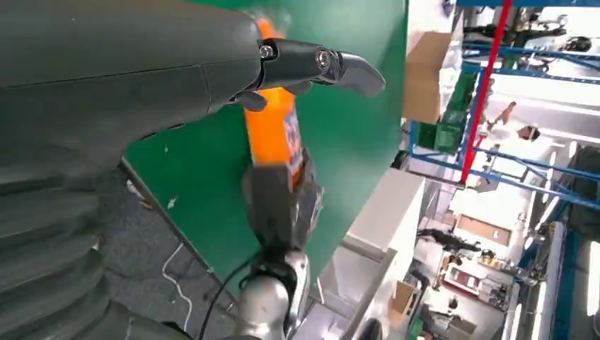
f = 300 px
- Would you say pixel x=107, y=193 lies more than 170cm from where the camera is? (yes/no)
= no
